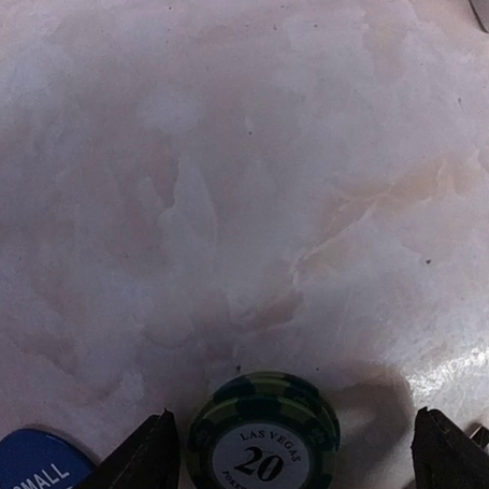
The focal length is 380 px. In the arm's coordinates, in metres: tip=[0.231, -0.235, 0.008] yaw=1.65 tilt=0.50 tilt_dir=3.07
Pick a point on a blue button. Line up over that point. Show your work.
Blue button: at (37, 468)
Spot straight below the gripper: (295, 433)
Error right in the picture: about -0.085 m
Error up in the picture: about -0.019 m
Picture right, in the arm's axes = (cos(yaw), sin(yaw)) = (cos(1.65), sin(1.65)) = (-0.079, 0.997)
Picture up, in the arm's axes = (-sin(yaw), cos(yaw)) = (-0.997, -0.079)
Move = error right * picture right + error up * picture up = -0.085 * (-0.079, 0.997) + (-0.019) * (-0.997, -0.079) = (0.026, -0.083) m
Goal = tip + move = (0.231, -0.235) + (0.026, -0.083) = (0.257, -0.318) m
Distance to move = sqrt(0.026^2 + (-0.083)^2) = 0.087 m
Already lined up (within 0.02 m)? 0.087 >= 0.02, so no
